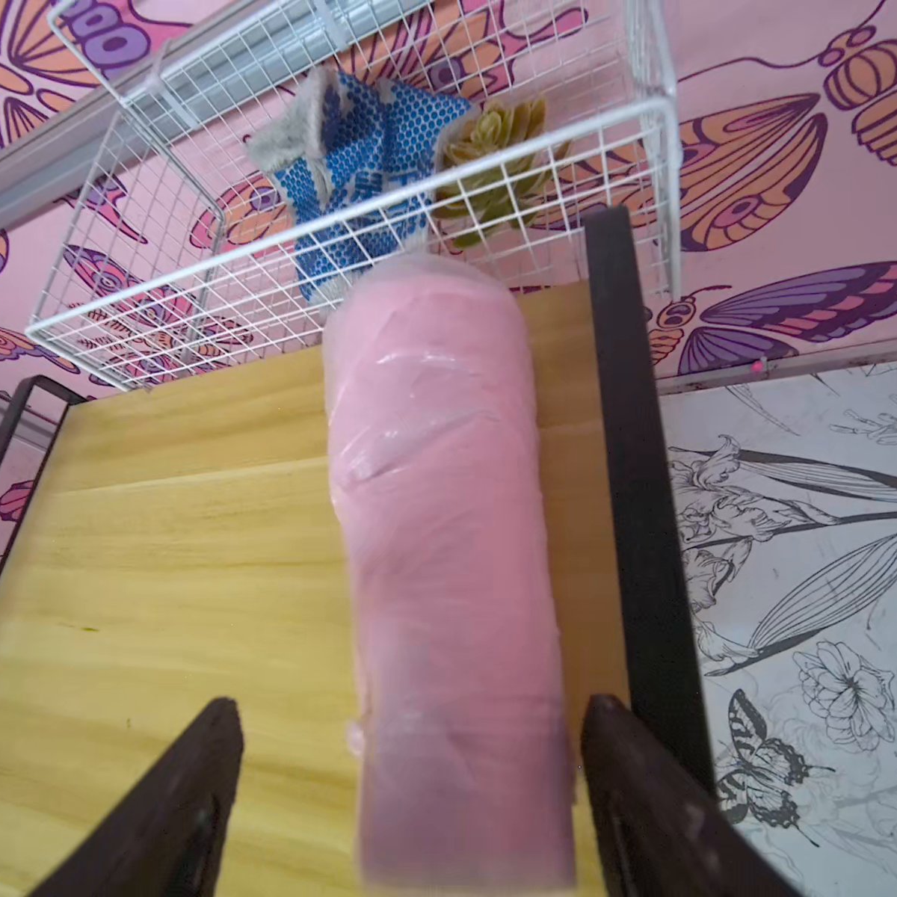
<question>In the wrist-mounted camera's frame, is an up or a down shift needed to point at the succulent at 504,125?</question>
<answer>Looks like up.</answer>
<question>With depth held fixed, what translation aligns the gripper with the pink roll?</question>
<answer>Just 9 millimeters to the right and 1 millimeter down.</answer>
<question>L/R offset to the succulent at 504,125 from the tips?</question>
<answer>That's 38 millimeters to the right.</answer>
